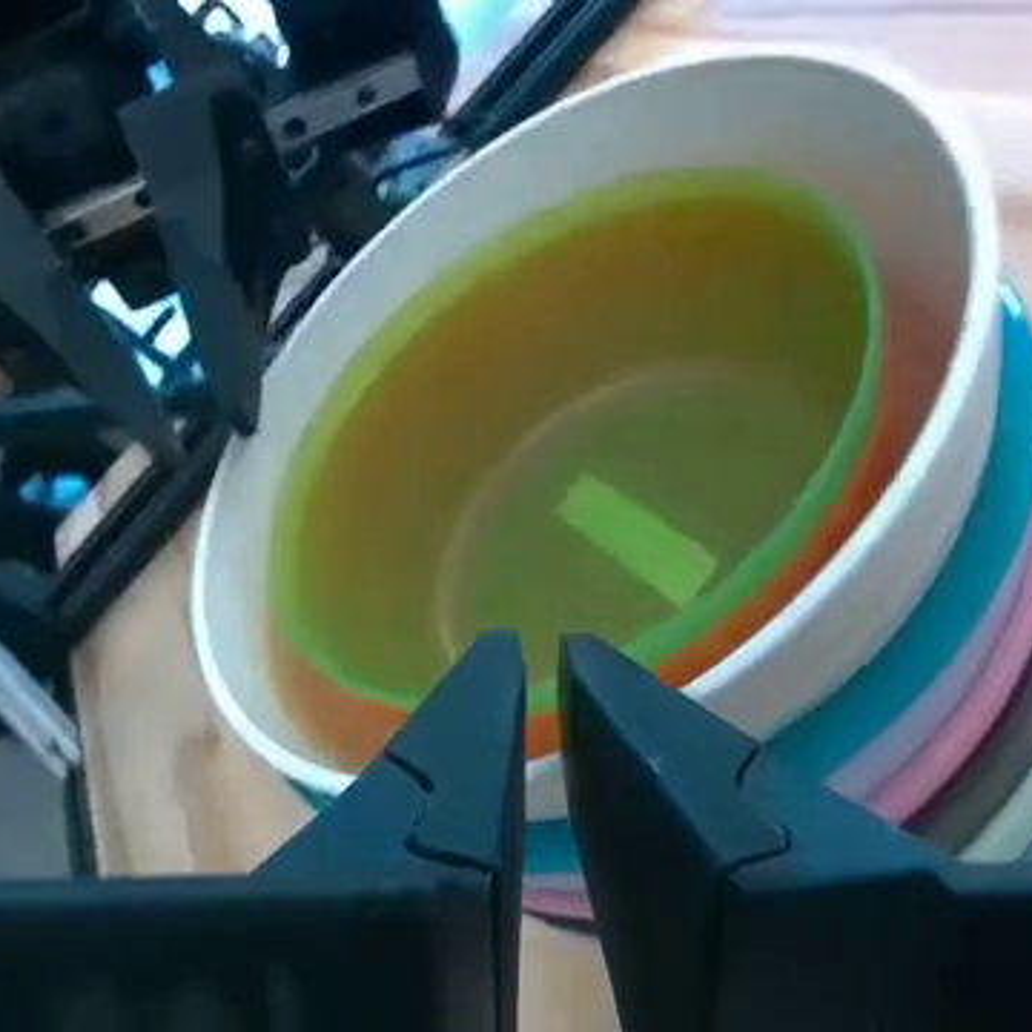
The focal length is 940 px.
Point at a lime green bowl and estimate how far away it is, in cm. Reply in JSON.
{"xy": [574, 460], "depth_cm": 20.8}
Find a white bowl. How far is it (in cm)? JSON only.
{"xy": [809, 113], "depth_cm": 16.1}
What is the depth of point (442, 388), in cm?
21.4
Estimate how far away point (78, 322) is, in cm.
19.6
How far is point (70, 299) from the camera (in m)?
0.198
